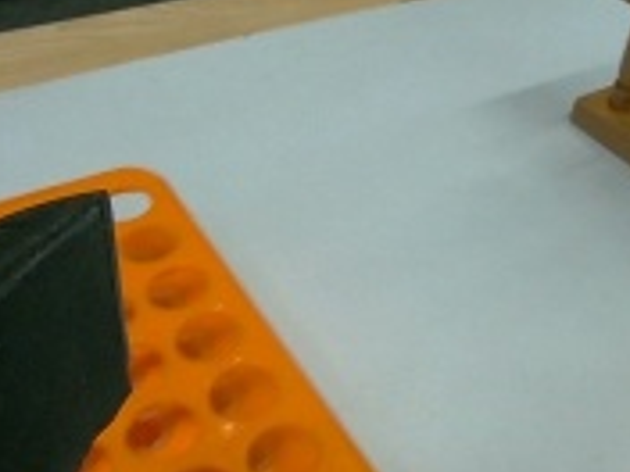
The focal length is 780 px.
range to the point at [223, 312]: 9 in
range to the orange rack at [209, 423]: 8 in
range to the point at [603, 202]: 14 in
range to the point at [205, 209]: 14 in
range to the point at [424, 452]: 10 in
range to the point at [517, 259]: 13 in
